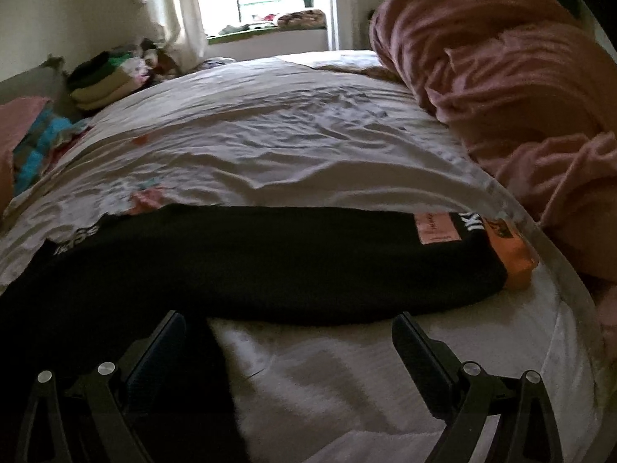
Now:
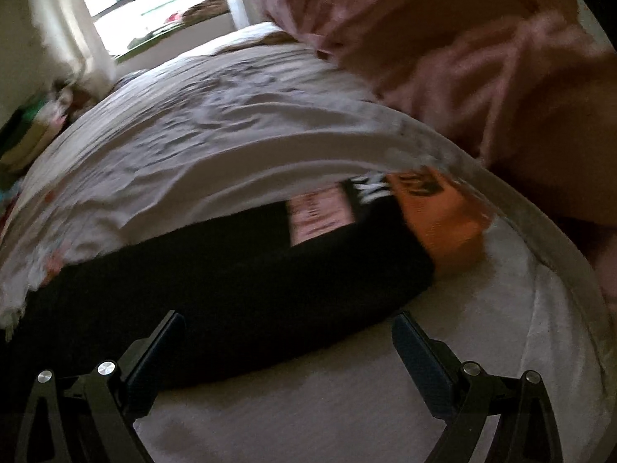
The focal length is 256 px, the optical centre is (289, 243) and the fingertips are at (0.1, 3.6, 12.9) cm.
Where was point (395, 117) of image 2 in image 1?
[486, 178]
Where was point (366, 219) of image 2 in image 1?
[469, 240]
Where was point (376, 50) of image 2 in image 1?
[482, 124]
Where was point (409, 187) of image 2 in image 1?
[493, 229]
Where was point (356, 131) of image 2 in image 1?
[459, 180]
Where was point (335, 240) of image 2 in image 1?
[446, 248]
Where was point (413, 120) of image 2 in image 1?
[499, 184]
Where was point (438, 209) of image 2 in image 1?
[508, 247]
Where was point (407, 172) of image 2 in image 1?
[491, 219]
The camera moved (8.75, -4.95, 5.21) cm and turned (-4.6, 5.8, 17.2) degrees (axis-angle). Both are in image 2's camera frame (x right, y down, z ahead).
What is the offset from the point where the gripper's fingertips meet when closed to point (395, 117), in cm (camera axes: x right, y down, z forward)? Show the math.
Same point in image 1: (486, 178)
Lens distortion: too large to triangulate
Depth: about 21.0 cm
Right of the camera: about 10.2 cm
Down from the camera: about -12.1 cm
Offset = (right, down, depth) - fingertips = (10.2, -12.1, 21.0) - (0.1, 3.6, 12.9) = (10.1, -15.7, 8.1) cm
Between the fingers? no
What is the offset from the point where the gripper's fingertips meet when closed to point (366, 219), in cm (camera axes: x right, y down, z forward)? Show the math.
Same point in image 1: (469, 240)
Lens distortion: too large to triangulate
Depth: about 15.3 cm
Right of the camera = (x - centre x) * depth / focal length = (366 - 289) * 15.3 / 256 = 4.6 cm
Down from the camera = (y - centre y) * depth / focal length = (219 - 243) * 15.3 / 256 = -1.4 cm
Offset = (right, down, depth) - fingertips = (4.6, -1.4, 15.3) - (0.1, 3.6, 12.9) = (4.5, -5.0, 2.4) cm
Between the fingers? no
